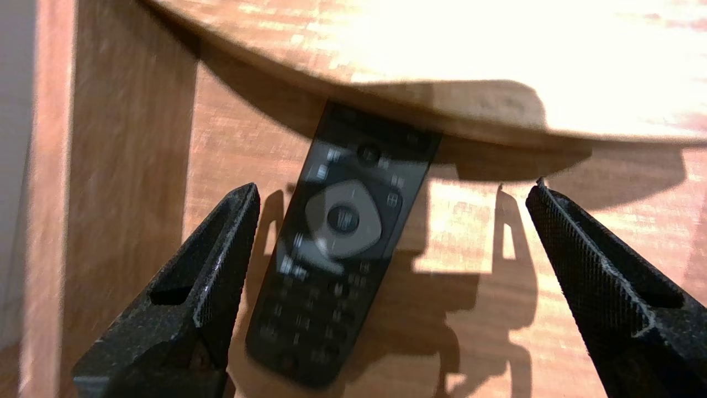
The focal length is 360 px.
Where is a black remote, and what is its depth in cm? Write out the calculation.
Position in the image: (372, 153)
Endpoints: (283, 222), (387, 266)
Span in the image = sqrt((387 - 283)^2 + (266 - 222)^2) = 113 px
True span ≈ 5.2 cm
Depth = focal length * true span / span in the image = 360 * 5.2 / 113 = 16.6 cm
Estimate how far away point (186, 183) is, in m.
0.191
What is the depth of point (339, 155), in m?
0.160
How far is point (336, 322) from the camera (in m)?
0.163
